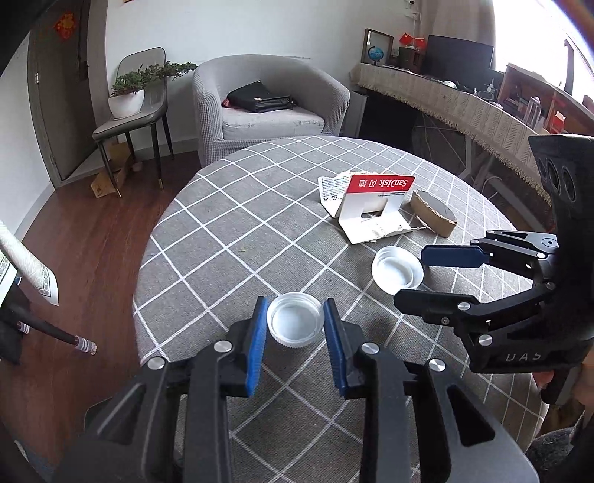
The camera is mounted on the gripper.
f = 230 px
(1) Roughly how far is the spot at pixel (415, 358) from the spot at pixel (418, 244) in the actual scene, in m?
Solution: 0.109 meters.
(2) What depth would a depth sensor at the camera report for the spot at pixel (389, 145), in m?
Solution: 1.467 meters.
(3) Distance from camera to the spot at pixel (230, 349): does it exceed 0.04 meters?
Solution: Yes.
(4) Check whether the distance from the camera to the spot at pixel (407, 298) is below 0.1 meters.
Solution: No.
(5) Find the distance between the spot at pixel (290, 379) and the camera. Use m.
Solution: 0.108 meters.
